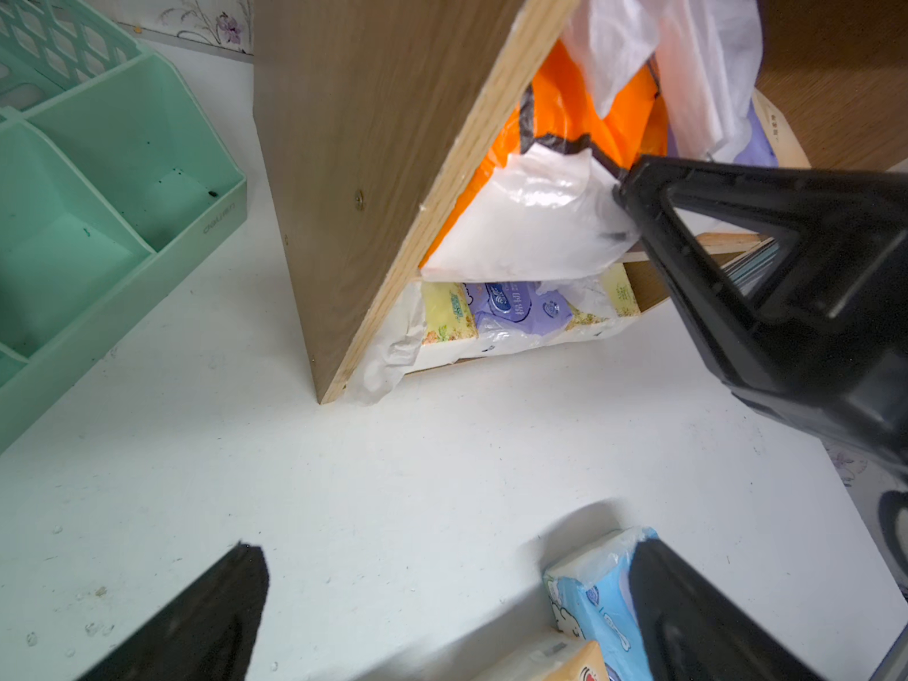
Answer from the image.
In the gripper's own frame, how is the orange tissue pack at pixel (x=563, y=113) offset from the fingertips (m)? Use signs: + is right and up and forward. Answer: +0.038, +0.093, +0.088
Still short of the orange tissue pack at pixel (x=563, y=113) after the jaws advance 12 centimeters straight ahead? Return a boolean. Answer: false
